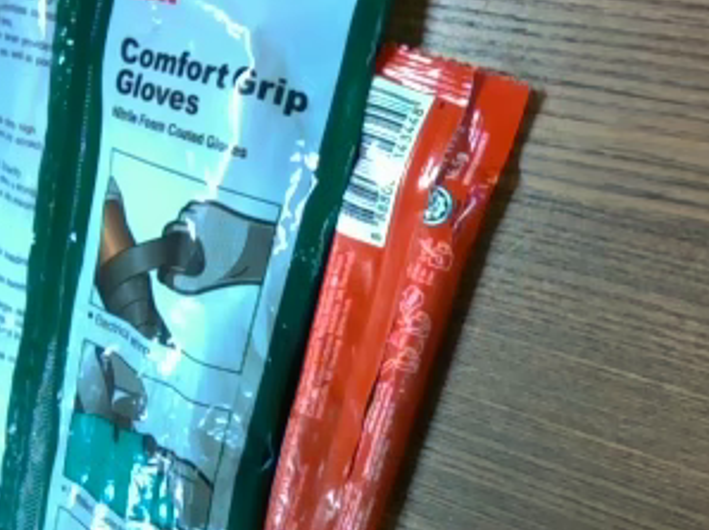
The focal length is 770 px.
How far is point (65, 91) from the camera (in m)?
0.183
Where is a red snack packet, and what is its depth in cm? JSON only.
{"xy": [443, 105], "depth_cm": 15.3}
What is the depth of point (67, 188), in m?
0.188
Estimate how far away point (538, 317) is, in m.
0.159
